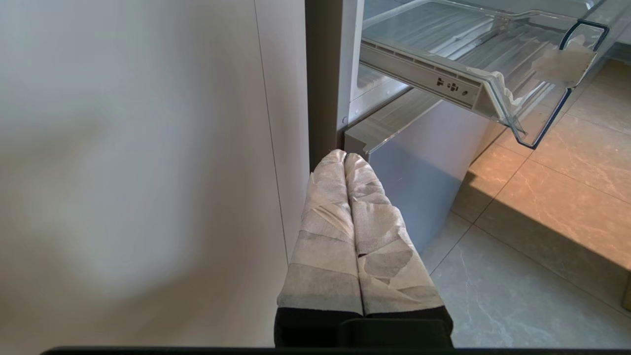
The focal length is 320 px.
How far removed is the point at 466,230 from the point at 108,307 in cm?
126.2

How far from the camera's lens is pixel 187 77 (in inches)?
11.03

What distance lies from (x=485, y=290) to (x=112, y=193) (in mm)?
1206

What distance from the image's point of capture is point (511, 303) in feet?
3.57

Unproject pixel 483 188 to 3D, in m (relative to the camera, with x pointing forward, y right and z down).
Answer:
(1.437, 0.761, 0.033)

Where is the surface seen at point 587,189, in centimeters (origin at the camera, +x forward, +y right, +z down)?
(143.3, 123.5, 4.0)

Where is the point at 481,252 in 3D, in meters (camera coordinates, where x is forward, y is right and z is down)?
(1.220, 0.639, 0.276)

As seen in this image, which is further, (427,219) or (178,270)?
(427,219)

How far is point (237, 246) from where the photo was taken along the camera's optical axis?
0.47 m

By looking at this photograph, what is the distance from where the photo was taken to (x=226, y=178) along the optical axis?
378 mm

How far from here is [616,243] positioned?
4.084 ft

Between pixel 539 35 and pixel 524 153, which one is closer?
pixel 539 35

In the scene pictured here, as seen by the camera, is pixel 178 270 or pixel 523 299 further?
pixel 523 299

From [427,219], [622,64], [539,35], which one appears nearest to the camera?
[539,35]

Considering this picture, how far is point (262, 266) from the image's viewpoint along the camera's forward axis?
549mm

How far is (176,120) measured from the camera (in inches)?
11.55

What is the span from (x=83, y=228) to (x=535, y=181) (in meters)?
1.70

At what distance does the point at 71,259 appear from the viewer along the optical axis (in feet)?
0.94

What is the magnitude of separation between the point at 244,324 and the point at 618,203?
1.66 meters

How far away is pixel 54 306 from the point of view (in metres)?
0.30

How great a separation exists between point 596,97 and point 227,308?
2.43m

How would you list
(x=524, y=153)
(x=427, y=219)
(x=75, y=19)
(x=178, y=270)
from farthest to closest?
(x=524, y=153)
(x=427, y=219)
(x=178, y=270)
(x=75, y=19)

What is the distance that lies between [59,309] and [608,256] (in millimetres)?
1646
